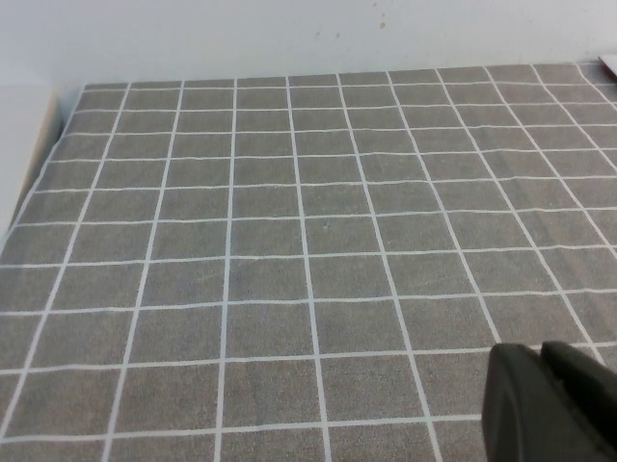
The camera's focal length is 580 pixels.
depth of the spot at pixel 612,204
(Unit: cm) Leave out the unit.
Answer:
41.6
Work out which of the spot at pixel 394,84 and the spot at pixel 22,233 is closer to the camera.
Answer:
spot at pixel 22,233
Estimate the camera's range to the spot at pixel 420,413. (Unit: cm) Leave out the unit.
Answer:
28.3
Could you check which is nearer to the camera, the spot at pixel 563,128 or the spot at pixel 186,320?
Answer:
spot at pixel 186,320
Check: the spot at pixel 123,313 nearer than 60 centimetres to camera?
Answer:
yes
